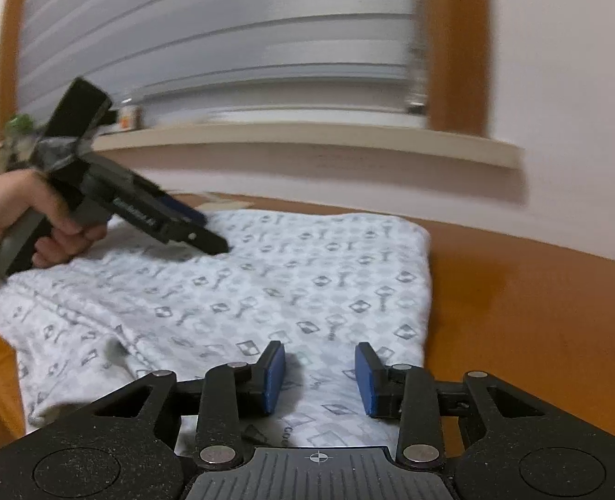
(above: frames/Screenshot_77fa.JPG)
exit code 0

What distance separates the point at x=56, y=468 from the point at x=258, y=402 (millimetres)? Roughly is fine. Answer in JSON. {"estimate_mm": 61}
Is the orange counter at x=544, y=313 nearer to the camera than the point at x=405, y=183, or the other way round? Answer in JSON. {"estimate": "orange counter at x=544, y=313"}
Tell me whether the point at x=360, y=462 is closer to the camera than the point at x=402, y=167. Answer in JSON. {"estimate": true}
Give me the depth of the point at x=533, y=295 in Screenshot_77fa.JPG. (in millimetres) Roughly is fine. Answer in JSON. {"estimate_mm": 240}
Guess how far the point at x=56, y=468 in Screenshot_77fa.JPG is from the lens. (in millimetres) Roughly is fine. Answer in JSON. {"estimate_mm": 42}
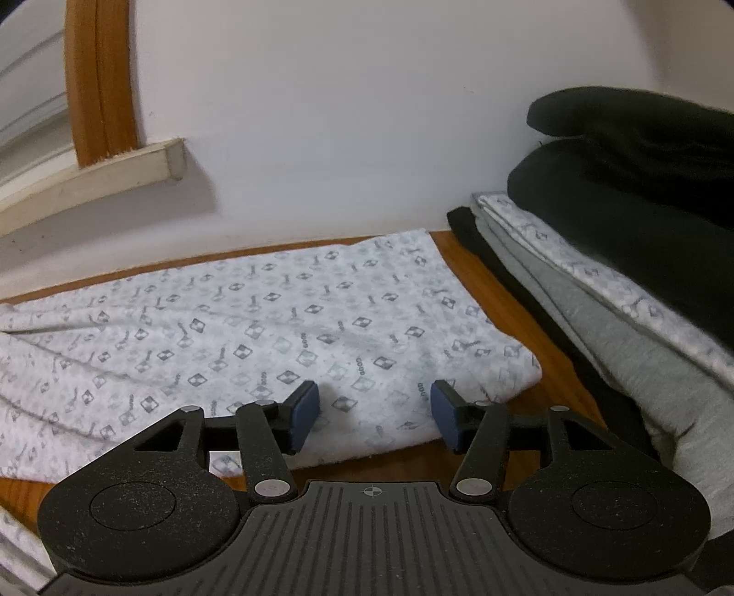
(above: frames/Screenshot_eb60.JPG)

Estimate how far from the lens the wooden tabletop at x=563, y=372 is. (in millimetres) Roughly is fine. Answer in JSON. {"estimate_mm": 179}
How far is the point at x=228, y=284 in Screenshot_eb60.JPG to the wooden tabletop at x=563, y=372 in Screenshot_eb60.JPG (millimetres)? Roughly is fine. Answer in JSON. {"estimate_mm": 215}
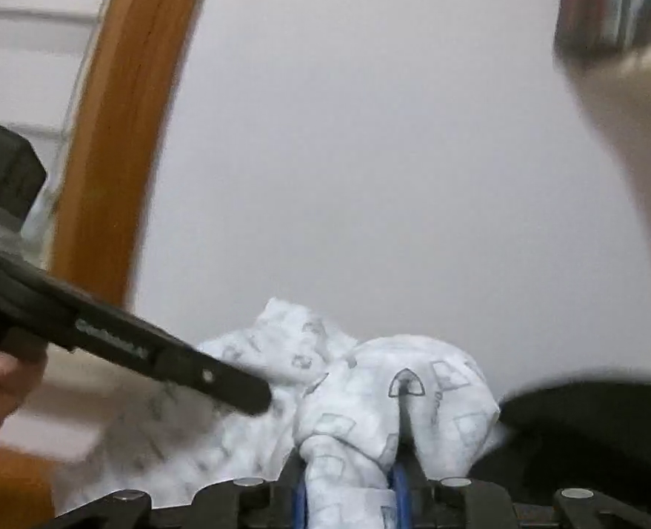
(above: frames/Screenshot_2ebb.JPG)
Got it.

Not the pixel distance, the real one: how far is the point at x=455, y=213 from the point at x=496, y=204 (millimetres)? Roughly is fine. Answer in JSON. {"estimate_mm": 43}
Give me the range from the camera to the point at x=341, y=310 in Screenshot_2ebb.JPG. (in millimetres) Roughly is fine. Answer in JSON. {"estimate_mm": 474}
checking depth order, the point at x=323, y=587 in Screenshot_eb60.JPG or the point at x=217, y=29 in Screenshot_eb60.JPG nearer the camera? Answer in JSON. {"estimate": "point at x=323, y=587 in Screenshot_eb60.JPG"}
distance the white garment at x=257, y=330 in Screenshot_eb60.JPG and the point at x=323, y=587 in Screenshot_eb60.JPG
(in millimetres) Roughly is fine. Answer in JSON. {"estimate_mm": 149}
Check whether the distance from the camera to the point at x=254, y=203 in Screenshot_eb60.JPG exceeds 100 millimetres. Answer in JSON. {"estimate": true}
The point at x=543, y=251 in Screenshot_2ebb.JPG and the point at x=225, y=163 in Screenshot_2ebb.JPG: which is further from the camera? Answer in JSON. {"estimate": "point at x=543, y=251 in Screenshot_2ebb.JPG"}
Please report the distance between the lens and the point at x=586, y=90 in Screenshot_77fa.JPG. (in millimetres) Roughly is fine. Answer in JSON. {"estimate_mm": 276}
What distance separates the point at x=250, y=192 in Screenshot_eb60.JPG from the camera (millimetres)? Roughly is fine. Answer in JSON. {"estimate_mm": 273}
